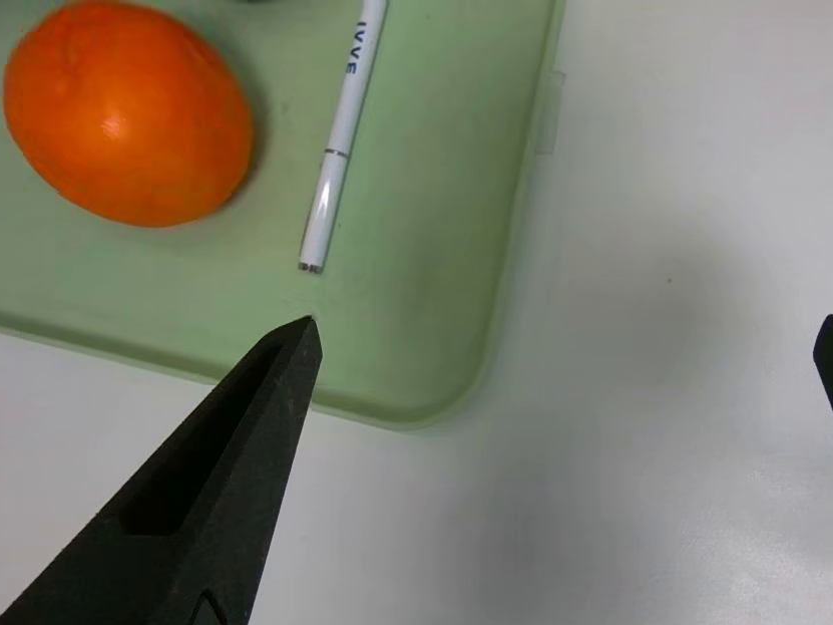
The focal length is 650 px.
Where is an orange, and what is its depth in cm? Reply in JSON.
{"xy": [127, 111], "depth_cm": 19.9}
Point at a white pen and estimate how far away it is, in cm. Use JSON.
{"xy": [319, 227], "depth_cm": 25.1}
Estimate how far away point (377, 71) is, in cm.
25.6
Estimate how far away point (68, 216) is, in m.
0.29
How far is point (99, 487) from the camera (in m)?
0.28
